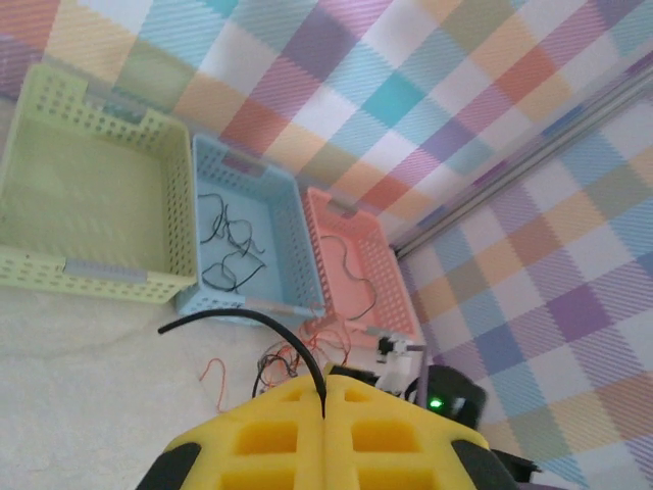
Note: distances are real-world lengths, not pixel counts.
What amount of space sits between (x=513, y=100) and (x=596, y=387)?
1.811 ft

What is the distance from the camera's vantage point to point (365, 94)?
68.4cm

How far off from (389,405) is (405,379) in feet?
1.48

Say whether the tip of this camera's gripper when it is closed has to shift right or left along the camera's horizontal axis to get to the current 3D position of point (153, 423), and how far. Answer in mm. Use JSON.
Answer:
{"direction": "left", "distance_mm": 186}

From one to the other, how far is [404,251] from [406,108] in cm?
45.7

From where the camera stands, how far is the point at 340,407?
0.244ft

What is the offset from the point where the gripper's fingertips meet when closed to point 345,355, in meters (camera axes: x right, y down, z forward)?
(0.042, 0.157, 0.610)

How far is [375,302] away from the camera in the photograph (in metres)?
0.83

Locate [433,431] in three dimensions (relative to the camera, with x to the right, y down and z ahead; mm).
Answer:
(19, 31, 66)

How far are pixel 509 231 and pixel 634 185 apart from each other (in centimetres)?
24.2

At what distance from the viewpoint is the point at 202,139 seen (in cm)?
63.7

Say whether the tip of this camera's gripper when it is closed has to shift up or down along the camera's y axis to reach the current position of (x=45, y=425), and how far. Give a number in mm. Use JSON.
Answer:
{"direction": "down", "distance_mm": 134}

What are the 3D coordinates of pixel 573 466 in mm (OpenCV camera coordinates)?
(454, 394, 711)

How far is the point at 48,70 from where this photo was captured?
1.646 feet

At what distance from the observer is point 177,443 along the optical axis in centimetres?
6.5

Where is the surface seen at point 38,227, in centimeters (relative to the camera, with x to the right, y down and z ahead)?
(-33.4, -2.3, 46.9)

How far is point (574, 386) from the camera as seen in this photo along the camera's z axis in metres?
0.74

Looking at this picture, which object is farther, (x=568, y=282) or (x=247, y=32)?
(x=568, y=282)

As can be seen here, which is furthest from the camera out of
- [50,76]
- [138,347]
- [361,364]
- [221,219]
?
[361,364]

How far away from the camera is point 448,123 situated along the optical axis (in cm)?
77.6

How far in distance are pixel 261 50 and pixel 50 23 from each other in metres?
0.27

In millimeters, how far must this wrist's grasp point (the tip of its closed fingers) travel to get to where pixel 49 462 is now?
402

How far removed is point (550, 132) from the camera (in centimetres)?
85.3

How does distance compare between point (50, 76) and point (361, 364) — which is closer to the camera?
point (50, 76)

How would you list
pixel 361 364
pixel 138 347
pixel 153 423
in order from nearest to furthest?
pixel 153 423, pixel 138 347, pixel 361 364
